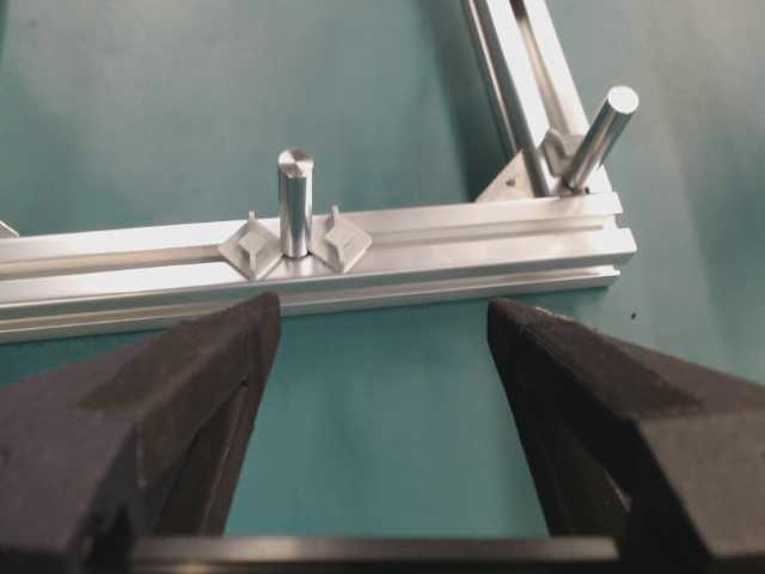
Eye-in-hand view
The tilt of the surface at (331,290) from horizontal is 90°.
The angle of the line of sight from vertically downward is 30°.
